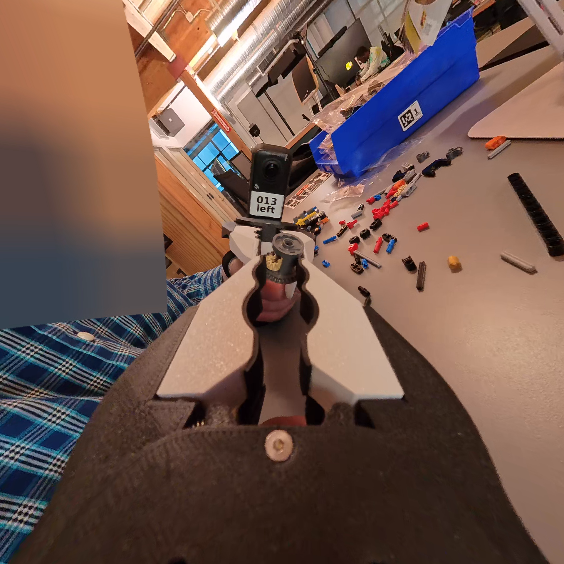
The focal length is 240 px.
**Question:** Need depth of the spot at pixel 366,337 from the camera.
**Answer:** Roughly 3.1 inches

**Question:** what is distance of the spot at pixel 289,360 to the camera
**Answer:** Roughly 9.4 inches

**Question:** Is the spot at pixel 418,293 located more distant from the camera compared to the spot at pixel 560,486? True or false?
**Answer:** True

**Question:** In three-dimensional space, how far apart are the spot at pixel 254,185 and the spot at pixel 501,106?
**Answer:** Roughly 13.2 inches

